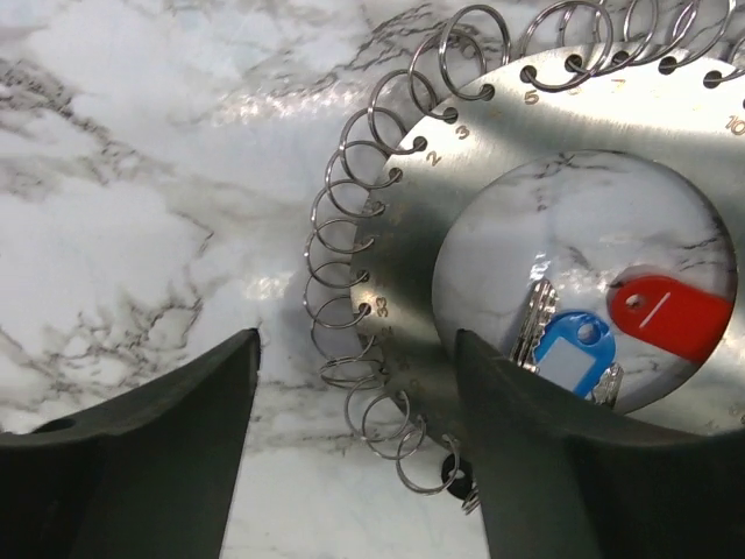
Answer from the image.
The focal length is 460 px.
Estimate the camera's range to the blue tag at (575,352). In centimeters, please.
14.6
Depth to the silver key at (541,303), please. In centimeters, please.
14.5
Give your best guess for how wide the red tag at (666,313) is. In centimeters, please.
2.1
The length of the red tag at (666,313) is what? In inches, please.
1.3
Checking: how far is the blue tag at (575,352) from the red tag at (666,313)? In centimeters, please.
2.9
